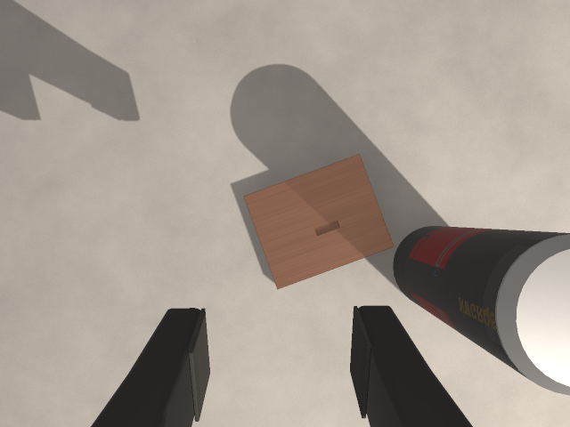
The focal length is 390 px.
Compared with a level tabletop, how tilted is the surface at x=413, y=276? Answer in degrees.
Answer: 90
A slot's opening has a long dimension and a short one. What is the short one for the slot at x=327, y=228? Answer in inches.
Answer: 0.2
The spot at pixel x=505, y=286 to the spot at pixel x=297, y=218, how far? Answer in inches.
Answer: 5.4
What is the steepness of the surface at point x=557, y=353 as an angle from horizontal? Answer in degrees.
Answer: 0
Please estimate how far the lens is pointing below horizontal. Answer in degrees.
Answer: 89
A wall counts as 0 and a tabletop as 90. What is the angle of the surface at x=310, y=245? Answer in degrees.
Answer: 90
